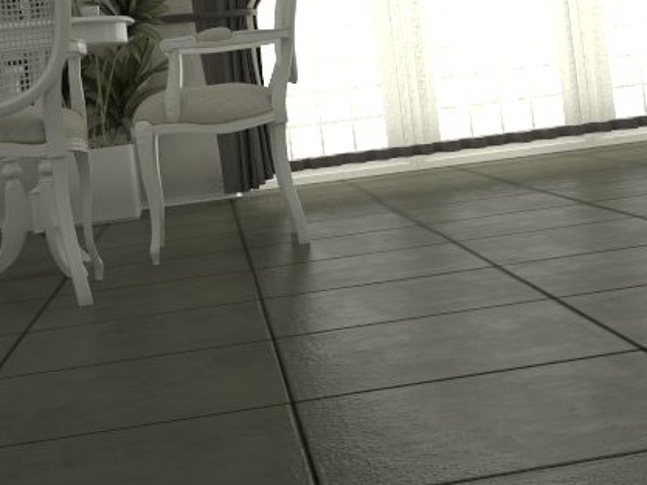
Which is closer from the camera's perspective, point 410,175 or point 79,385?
point 79,385

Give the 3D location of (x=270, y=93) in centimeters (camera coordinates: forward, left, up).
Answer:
(466, 18, 51)

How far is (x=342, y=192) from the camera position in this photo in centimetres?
658

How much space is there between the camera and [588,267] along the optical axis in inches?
133

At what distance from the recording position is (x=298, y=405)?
2.32 metres

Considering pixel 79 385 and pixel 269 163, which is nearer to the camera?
pixel 79 385

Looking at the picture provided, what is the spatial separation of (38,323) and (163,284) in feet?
1.73

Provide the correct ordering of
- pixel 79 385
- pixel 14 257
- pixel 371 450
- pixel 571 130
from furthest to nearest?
pixel 571 130
pixel 14 257
pixel 79 385
pixel 371 450

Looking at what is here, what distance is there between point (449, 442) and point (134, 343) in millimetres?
1303

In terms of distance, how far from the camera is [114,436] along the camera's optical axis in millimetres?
2281

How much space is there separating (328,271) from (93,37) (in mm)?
1188

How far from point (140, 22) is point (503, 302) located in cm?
378

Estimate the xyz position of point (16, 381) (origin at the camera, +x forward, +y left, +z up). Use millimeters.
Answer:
(2855, 617, -276)

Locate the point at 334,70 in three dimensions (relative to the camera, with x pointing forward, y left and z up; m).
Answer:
(7.11, -0.06, 0.90)

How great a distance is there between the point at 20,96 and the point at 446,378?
1798 mm

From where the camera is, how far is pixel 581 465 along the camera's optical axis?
1.78m

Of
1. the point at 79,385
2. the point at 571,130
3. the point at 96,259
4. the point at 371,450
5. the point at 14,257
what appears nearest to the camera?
the point at 371,450

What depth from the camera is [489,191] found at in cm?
571

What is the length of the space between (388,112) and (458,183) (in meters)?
1.02

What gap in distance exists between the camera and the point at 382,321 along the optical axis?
3.00 m

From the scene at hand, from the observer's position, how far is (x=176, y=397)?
251cm

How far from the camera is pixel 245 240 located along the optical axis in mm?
4972

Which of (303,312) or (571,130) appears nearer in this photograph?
(303,312)
